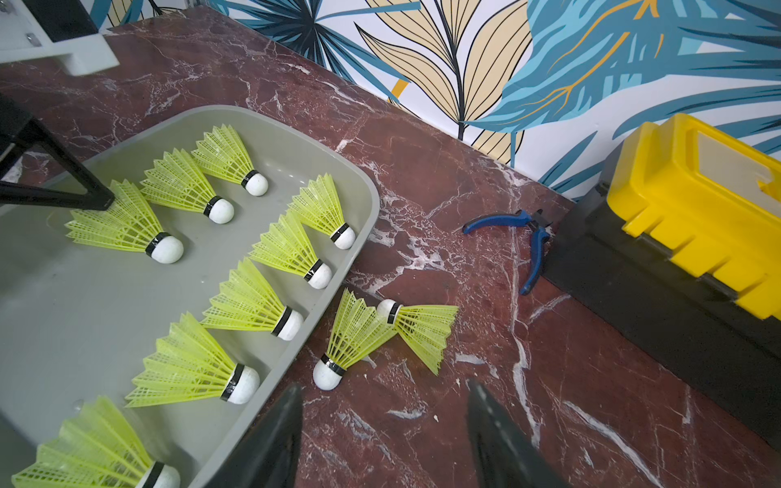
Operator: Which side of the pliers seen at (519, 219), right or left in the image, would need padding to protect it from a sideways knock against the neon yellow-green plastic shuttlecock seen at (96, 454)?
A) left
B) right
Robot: A) left
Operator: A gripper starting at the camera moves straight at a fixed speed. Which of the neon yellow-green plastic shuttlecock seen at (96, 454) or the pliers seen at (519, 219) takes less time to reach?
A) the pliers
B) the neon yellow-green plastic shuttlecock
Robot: B) the neon yellow-green plastic shuttlecock
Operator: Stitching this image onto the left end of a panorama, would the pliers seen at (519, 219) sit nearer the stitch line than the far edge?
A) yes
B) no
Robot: A) yes
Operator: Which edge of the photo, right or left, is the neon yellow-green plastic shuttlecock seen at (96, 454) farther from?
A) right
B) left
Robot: A) right
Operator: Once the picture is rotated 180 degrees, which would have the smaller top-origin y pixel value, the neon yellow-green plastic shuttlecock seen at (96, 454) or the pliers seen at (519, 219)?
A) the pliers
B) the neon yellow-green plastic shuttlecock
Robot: B) the neon yellow-green plastic shuttlecock
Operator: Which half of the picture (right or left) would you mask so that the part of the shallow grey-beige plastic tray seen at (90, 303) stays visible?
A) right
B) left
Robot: A) right
